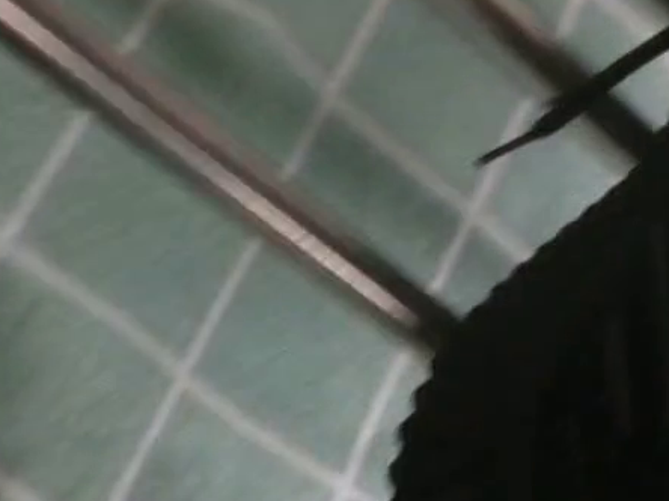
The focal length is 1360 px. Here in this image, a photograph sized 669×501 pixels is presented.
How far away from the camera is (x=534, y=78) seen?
364 millimetres

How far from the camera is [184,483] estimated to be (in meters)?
0.290

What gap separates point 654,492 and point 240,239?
130 millimetres

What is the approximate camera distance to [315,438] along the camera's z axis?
1.013ft

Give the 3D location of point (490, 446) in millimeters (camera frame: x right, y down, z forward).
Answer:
(26, 32, 223)

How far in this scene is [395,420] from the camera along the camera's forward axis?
32.0 centimetres

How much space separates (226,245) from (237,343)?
2.2 centimetres

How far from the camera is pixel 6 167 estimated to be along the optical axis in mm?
285

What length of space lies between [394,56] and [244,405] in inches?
3.87

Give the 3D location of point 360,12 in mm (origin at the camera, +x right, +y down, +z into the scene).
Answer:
(6, -58, 340)

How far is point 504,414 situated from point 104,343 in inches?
3.92

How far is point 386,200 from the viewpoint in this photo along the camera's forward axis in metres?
0.332

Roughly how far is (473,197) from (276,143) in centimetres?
5.6

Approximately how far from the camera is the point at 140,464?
285mm

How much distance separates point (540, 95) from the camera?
0.364 meters

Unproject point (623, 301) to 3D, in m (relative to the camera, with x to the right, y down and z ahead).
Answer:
(0.045, 0.008, 0.215)

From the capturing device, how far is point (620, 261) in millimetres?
217

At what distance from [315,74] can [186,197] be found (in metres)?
0.049
